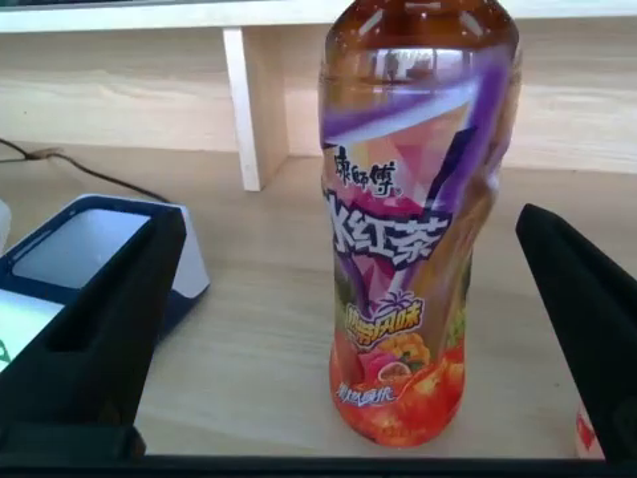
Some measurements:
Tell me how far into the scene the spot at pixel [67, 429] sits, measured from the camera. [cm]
I'd estimate 6.2cm.

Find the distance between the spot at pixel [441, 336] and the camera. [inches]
6.9in.

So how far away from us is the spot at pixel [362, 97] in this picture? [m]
0.124m or so.

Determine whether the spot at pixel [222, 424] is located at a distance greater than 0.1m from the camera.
yes

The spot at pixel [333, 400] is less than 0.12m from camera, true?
no

